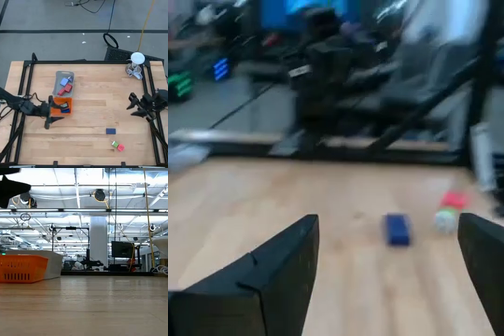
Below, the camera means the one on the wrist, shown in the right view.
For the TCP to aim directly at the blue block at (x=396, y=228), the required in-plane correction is 1.7 inches to the right and 6.7 inches down.
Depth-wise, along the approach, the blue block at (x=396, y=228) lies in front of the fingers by 11.2 inches.
